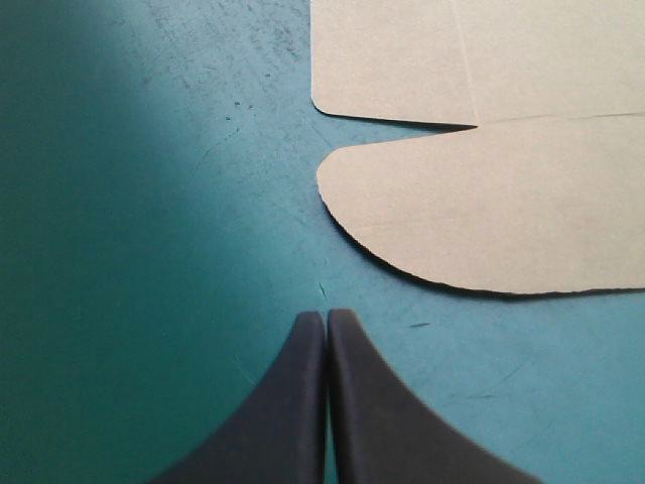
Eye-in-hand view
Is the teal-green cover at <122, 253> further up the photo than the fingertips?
Yep.
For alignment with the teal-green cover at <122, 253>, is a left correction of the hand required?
yep
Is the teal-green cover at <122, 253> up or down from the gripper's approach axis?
You'd move down.
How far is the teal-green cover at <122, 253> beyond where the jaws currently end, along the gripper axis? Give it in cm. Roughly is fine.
About 17 centimetres along the axis.
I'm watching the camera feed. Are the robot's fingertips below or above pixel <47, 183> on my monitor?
In the camera image, the robot's fingertips are below pixel <47, 183>.
